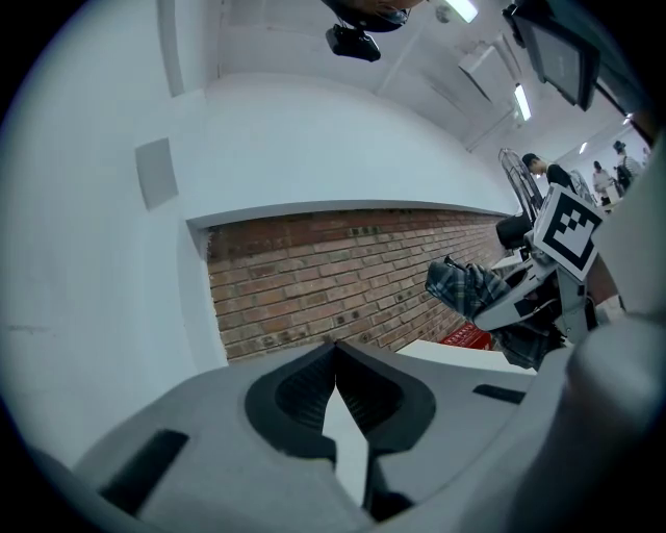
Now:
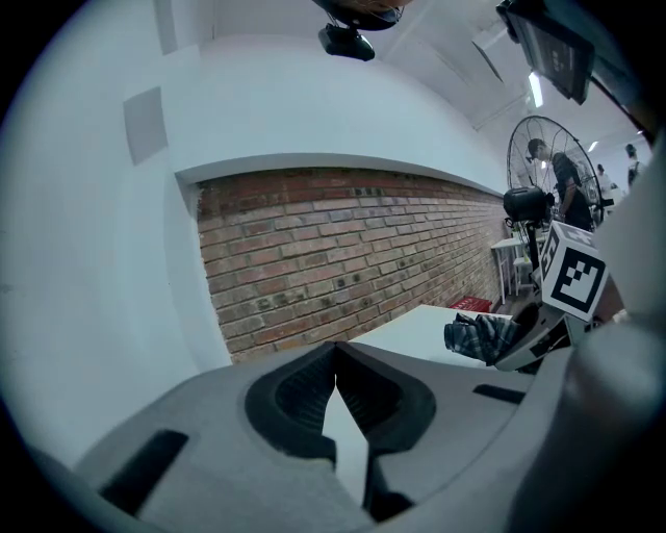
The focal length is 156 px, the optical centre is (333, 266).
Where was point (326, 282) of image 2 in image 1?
[326, 320]
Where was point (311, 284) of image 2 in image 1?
[313, 322]
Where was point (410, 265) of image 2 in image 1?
[408, 298]
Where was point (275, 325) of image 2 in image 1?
hidden
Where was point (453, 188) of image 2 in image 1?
[449, 216]
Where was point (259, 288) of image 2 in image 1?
[264, 327]
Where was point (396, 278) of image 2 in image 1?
[395, 312]
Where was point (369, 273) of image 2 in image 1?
[368, 309]
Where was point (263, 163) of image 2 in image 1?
[267, 212]
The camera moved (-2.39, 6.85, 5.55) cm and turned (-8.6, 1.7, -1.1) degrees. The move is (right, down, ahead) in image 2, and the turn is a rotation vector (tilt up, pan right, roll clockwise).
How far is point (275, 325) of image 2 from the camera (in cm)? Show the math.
Match in image 1: hidden, so can't triangulate
Depth ≈ 56.2 cm
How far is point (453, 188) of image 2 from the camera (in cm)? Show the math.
Match in image 1: (449, 216)
Lens distortion: too large to triangulate
Depth ≈ 112.9 cm
